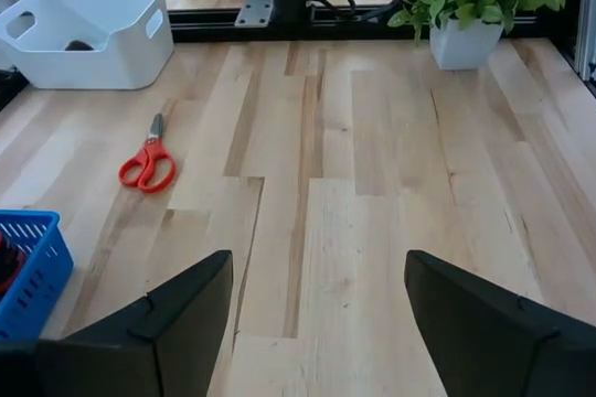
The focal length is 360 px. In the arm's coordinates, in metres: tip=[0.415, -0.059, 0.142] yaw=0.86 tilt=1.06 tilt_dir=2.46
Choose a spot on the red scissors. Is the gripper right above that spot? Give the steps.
Red scissors: at (151, 153)
Spot straight below the gripper: (317, 391)
Offset right in the image ≈ -0.163 m
Offset up in the image ≈ 0.226 m
Image right, in the arm's axes = (cos(yaw), sin(yaw)) = (cos(0.86), sin(0.86)) = (0.652, 0.758)
Image up, in the arm's axes = (-sin(yaw), cos(yaw)) = (-0.758, 0.652)
Move = offset right × image right + offset up × image up = -0.163 × (0.652, 0.758) + 0.226 × (-0.758, 0.652) = (-0.278, 0.024) m
Target = tip + move = (0.415, -0.059) + (-0.278, 0.024) = (0.137, -0.035) m
Length of the move = √((-0.278)² + 0.024²) = 0.279 m
Lined up (within 0.02 m)? 0.279 ≥ 0.02, so no
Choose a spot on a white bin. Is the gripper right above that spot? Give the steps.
White bin: at (125, 70)
Spot straight below the gripper: (317, 391)
Offset right in the image ≈ -0.222 m
Offset up in the image ≈ 0.357 m
Image right, in the arm's axes = (cos(yaw), sin(yaw)) = (cos(0.86), sin(0.86)) = (0.652, 0.758)
Image up, in the arm's axes = (-sin(yaw), cos(yaw)) = (-0.758, 0.652)
Move = offset right × image right + offset up × image up = -0.222 × (0.652, 0.758) + 0.357 × (-0.758, 0.652) = (-0.415, 0.064) m
Target = tip + move = (0.415, -0.059) + (-0.415, 0.064) = (0.000, 0.005) m
Length of the move = √((-0.415)² + 0.064²) = 0.420 m
Lined up (within 0.02 m)? 0.420 ≥ 0.02, so no
